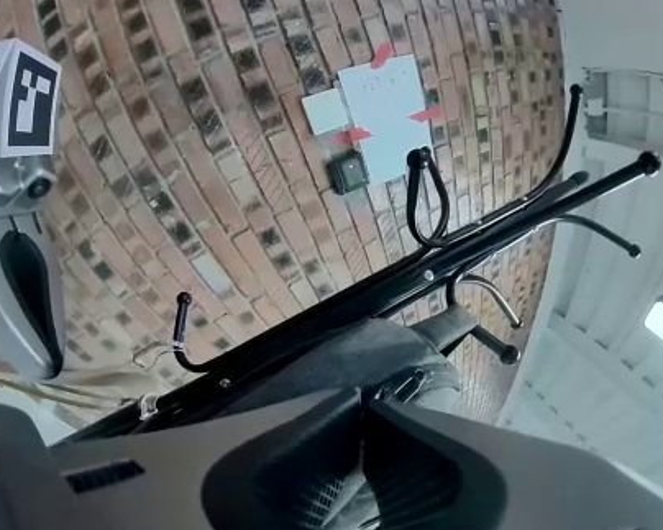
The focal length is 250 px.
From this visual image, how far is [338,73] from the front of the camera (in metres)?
0.478

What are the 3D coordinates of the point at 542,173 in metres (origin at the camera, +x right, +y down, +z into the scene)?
(0.863, -0.398, 0.777)

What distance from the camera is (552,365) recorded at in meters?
1.736

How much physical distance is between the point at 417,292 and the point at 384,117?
1.616ft

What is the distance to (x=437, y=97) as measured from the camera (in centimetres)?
55.2

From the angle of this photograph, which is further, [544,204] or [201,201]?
[201,201]

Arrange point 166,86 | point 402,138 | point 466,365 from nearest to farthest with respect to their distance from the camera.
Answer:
point 166,86 < point 402,138 < point 466,365

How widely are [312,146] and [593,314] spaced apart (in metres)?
2.210

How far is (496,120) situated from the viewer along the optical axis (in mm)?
624

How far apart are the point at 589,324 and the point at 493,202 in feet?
5.415

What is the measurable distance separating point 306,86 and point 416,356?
569 mm

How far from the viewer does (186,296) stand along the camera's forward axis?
33.2 centimetres

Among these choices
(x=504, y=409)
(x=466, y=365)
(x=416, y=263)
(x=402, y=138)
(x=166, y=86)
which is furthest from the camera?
(x=504, y=409)

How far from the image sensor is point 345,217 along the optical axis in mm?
649

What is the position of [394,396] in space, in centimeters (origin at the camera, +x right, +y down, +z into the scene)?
(3.6, 7.7, 13.1)

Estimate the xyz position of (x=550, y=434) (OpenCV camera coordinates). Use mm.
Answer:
(2695, 2160, 1994)

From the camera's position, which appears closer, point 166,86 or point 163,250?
point 166,86

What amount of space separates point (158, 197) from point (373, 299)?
0.529 meters

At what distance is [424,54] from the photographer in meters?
0.490

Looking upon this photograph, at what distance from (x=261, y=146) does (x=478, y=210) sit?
718mm

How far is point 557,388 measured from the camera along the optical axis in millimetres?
1751

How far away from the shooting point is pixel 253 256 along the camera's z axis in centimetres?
62.9

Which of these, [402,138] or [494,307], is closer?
[402,138]
